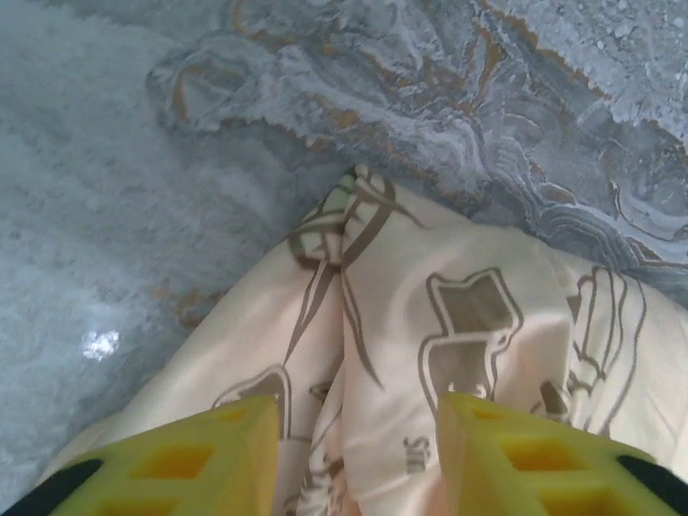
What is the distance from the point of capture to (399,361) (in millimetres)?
111

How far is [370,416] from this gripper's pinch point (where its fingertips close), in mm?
26

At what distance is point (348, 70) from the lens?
0.119 metres

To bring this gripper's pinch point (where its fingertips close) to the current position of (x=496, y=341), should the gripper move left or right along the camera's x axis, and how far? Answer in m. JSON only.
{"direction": "right", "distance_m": 0.035}

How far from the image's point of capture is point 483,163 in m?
0.138

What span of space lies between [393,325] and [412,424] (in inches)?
1.12

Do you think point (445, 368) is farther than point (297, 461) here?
No

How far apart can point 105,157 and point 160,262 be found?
0.103ft

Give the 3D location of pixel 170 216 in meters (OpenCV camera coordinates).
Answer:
(-0.050, -0.012, 0.118)

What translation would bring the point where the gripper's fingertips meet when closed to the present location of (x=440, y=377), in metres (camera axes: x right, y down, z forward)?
(0.022, -0.004, 0.017)

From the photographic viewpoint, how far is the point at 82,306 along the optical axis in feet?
0.391

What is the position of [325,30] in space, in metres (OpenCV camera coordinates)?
(-0.007, -0.062, 0.115)

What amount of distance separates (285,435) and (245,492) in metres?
0.078

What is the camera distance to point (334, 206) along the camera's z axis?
0.403 feet

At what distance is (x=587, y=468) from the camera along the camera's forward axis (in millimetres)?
60

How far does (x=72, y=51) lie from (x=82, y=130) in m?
0.019

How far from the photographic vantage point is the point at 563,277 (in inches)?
4.61

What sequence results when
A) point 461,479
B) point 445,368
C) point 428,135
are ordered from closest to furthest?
1. point 461,479
2. point 445,368
3. point 428,135

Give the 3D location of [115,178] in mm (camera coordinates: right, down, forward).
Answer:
(-63, -21, 112)

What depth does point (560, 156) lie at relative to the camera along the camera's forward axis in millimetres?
144

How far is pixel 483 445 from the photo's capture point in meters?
0.066

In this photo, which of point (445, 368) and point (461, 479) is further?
point (445, 368)

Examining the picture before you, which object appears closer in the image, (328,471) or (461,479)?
(461,479)

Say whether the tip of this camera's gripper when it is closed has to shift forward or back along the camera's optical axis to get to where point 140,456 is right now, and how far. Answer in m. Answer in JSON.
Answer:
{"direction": "back", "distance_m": 0.027}

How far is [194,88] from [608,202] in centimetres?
14.6

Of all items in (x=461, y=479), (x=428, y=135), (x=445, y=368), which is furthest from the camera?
(x=428, y=135)

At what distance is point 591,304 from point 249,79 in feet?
0.379
